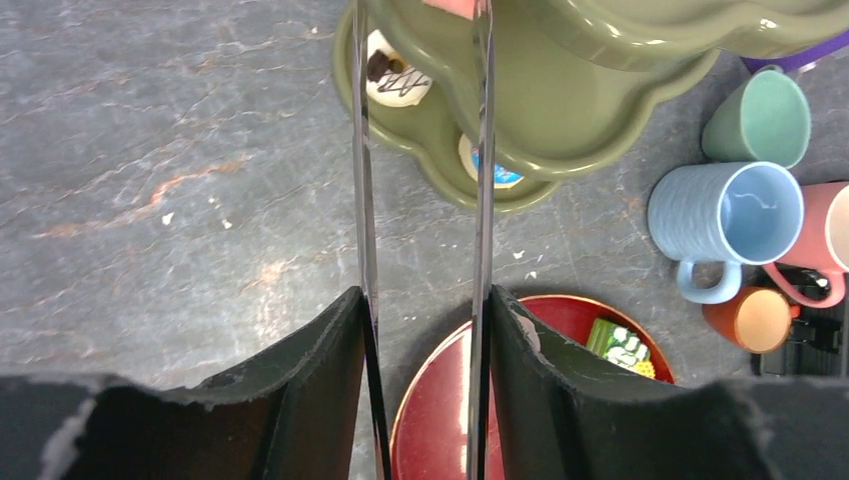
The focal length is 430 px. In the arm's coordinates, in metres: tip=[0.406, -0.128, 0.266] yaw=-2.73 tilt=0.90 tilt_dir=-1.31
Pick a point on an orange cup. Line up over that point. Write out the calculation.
Orange cup: pixel (750, 319)
Spot straight below the gripper: (377, 263)
Error right in the image ~ 0.354 m
Error up in the image ~ -0.059 m
Image right, in the arm's axes = (cos(yaw), sin(yaw)) = (cos(-2.73), sin(-2.73)) = (-0.916, -0.400)
Image up, in the arm's axes = (-sin(yaw), cos(yaw)) = (0.400, -0.916)
Move = error right * image right + error up * image up = 0.354 * (-0.916, -0.400) + (-0.059) * (0.400, -0.916) = (-0.348, -0.088) m
Goal = tip + move = (0.406, -0.128) + (-0.348, -0.088) = (0.058, -0.216) m
Length of the move = sqrt((-0.348)**2 + (-0.088)**2) = 0.359 m
Lined up already (within 0.02 m)? 0.359 >= 0.02, so no
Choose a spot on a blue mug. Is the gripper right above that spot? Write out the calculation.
Blue mug: pixel (753, 195)
Spot straight below the gripper: (377, 263)
Error right in the image ~ 0.355 m
Error up in the image ~ 0.062 m
Image right, in the arm's axes = (cos(yaw), sin(yaw)) = (cos(-2.73), sin(-2.73)) = (-0.916, -0.400)
Image up, in the arm's axes = (-sin(yaw), cos(yaw)) = (0.400, -0.916)
Move = error right * image right + error up * image up = 0.355 * (-0.916, -0.400) + 0.062 * (0.400, -0.916) = (-0.300, -0.199) m
Goal = tip + move = (0.406, -0.128) + (-0.300, -0.199) = (0.106, -0.327) m
Length of the move = sqrt((-0.300)**2 + (-0.199)**2) = 0.360 m
Lined up (within 0.02 m)? 0.360 >= 0.02, so no
